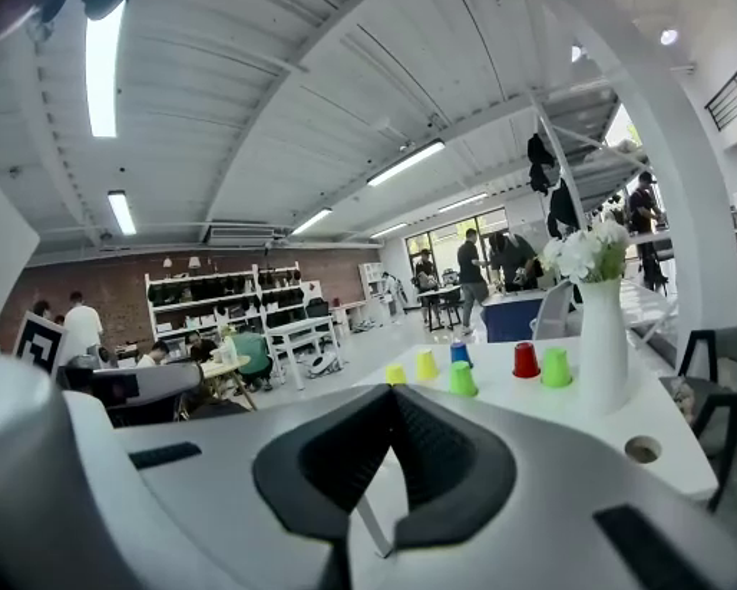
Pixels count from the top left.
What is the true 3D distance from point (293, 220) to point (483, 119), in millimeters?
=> 4033 millimeters
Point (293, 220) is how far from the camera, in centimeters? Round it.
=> 452 centimeters
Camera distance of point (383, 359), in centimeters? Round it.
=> 320 centimeters
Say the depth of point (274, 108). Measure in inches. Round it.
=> 63 inches
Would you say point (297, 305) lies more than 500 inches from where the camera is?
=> no
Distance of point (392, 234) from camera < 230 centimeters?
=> no
